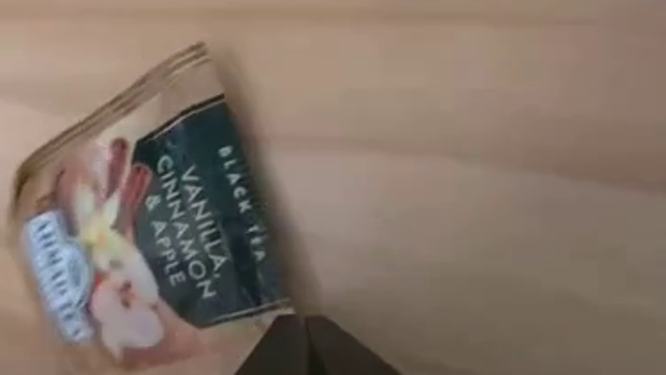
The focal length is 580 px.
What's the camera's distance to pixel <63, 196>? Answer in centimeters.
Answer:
13.5 cm.
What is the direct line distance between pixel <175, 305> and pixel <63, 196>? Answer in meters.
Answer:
0.041 m.
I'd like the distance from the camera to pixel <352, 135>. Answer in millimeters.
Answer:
110 mm.
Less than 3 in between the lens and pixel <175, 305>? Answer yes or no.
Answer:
No.
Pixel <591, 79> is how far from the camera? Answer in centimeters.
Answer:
9.4 cm.
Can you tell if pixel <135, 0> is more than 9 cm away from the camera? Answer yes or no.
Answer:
Yes.
